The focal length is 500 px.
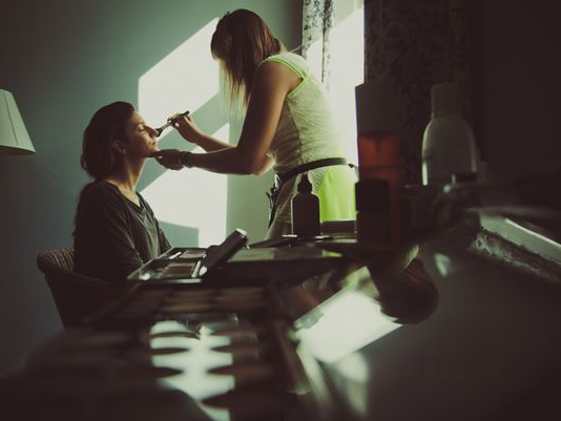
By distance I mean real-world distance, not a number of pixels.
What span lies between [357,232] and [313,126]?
2.21 feet

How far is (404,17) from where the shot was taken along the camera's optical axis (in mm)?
1632

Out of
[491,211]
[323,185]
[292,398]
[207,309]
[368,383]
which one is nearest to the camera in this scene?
[292,398]

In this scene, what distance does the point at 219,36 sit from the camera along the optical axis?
161cm

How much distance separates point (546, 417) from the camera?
0.31 metres

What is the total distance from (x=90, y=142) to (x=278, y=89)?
857 millimetres

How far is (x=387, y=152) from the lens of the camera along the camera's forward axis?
0.89m

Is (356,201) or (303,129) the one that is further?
(303,129)

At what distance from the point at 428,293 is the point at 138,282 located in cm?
40

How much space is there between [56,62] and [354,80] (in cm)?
156

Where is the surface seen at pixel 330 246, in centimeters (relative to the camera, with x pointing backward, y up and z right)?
(-87, -6, 9)

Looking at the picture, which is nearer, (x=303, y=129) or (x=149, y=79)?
(x=303, y=129)

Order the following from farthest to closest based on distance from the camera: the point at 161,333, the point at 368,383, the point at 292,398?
the point at 161,333 > the point at 368,383 > the point at 292,398

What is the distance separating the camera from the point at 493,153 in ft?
3.35

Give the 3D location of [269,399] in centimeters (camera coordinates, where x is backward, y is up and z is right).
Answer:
(-28, -11, -1)

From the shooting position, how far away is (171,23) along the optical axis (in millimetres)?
2659

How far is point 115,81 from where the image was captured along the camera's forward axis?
8.60ft

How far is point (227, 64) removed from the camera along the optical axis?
64.2 inches

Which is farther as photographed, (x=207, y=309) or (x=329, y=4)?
(x=329, y=4)

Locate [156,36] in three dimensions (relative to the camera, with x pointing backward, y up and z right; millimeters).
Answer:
(-2650, 938, -670)

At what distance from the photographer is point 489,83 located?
125 centimetres

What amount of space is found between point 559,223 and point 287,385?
482 millimetres

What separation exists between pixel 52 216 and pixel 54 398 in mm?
2517
